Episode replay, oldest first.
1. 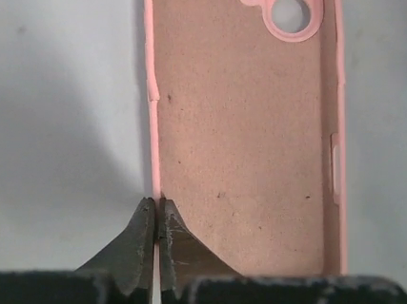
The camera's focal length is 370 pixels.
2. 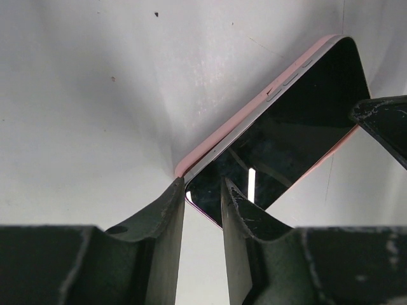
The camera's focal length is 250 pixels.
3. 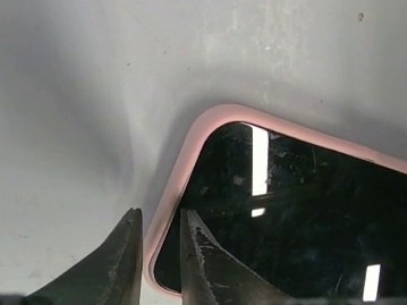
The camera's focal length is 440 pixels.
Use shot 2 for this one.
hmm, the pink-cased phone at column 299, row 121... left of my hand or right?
Right, I think.
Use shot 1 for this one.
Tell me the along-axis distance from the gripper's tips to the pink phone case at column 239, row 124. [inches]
Roughly 1.2 inches.
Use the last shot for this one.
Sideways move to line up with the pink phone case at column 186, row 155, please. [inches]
Looks like 0.4 inches to the right.
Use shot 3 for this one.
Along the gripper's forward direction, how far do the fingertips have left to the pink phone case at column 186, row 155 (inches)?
About 0.5 inches along the axis.
